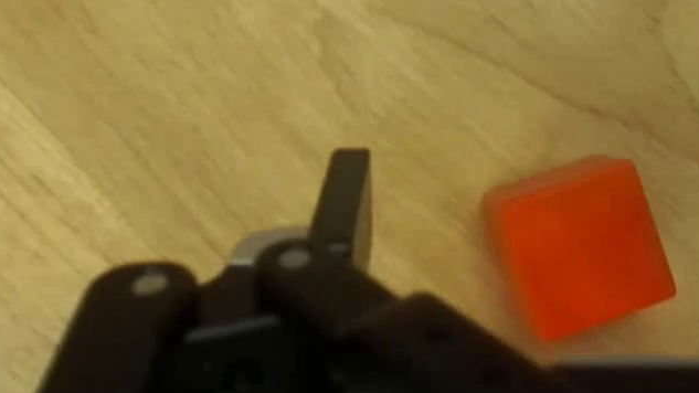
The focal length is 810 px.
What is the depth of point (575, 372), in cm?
9.5
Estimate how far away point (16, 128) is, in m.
0.199
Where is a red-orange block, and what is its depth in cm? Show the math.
Pixel: (570, 215)
Edges: (507, 270), (653, 221)
Size in the image = √((653 - 507)² + (270 - 221)²) = 154 px
Physical size ≈ 3.4 cm
Depth = focal length · physical size / size in the image = 810 · 3.4 / 154 = 17.9 cm
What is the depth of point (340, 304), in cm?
10.3
